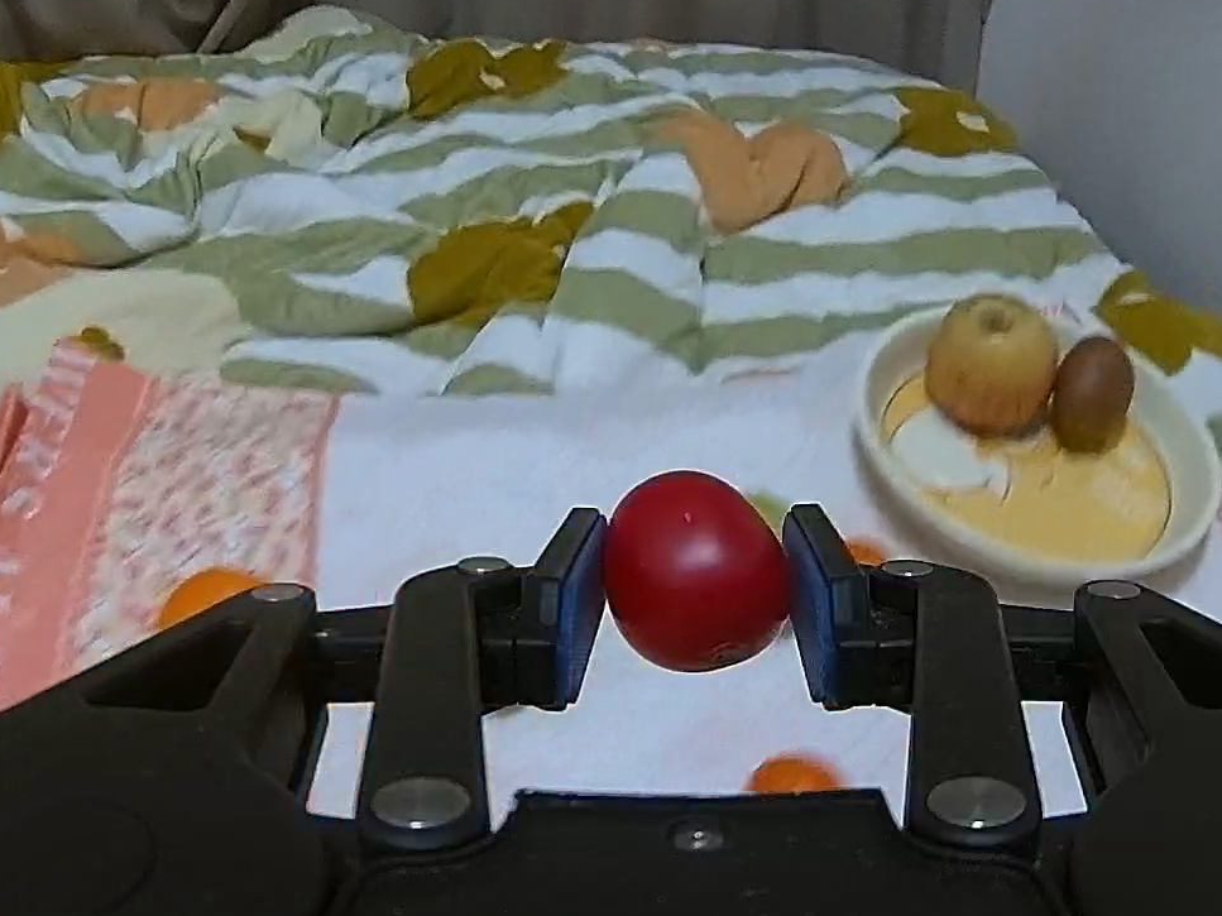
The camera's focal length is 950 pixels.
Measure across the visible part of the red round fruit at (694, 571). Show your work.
True size ≈ 3.2 cm
Opposite edges: (662, 474), (726, 667)
Size in pixels = sqrt((726 - 662)^2 + (667 - 474)^2) = 203 px
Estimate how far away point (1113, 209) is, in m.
1.245
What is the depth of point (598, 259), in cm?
84.1
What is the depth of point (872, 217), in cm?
104.4
